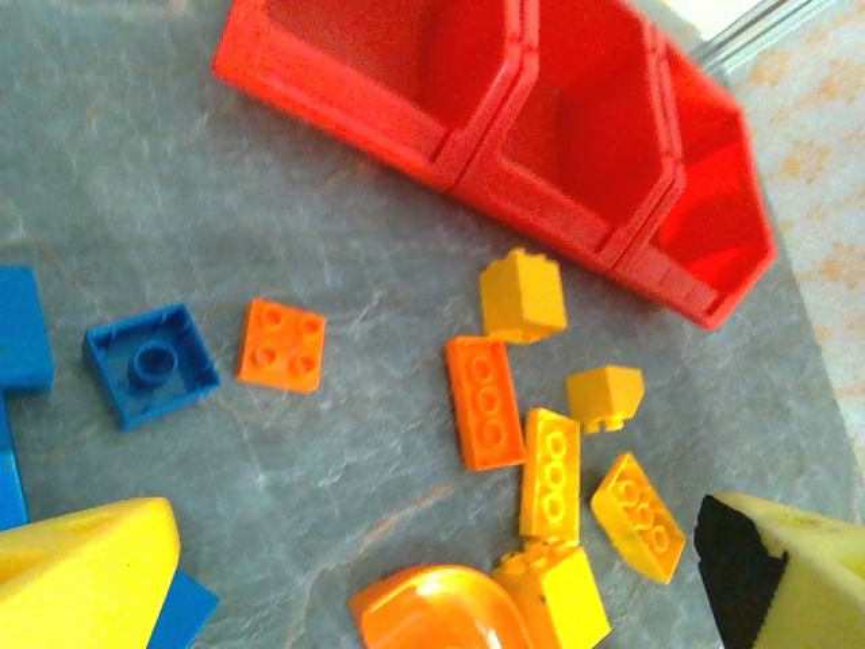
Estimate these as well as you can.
Holding the yellow brick near (521, 284) still, which way must the gripper be shifted, left or right as the camera sees it, to end up at the yellow brick near (521, 284)?
=> right
Suppose the orange square brick near (284, 337) is rotated so it points at the blue brick near (149, 358). Does it then point left or right in the camera's view?
=> left
Flicking between left and right images of a stereo camera here, which would appear to jump less: the blue brick near (149, 358) or the yellow brick near (521, 284)?
=> the yellow brick
From the camera's viewpoint, on which side of the yellow brick near (521, 284) is the blue brick near (149, 358) located: left or right?
=> left
Would telling the robot to swing its gripper leftward in the camera frame send it away from it or toward it, with respect to the orange square brick near (284, 337)?
=> toward it
